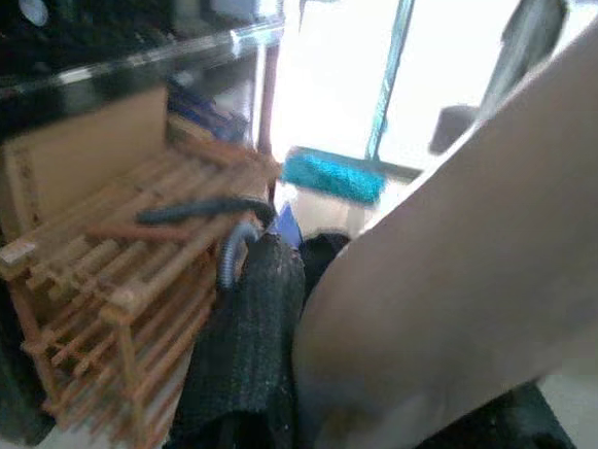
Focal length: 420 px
The distance from the camera to the spot at pixel 285,322 is 68 mm.
As far as I can tell, the spot at pixel 407,442 is 62 mm from the camera.
From the spot at pixel 285,322 to the spot at pixel 144,167 it is 924 mm.
The Euclidean distance from the spot at pixel 407,442 to the spot at pixel 564,148 measures 47 mm.
Of the spot at pixel 76,312 and the spot at pixel 535,187, the lower depth value goes to the spot at pixel 535,187.
As far as I can tell, the spot at pixel 488,272 is 58 mm from the camera.
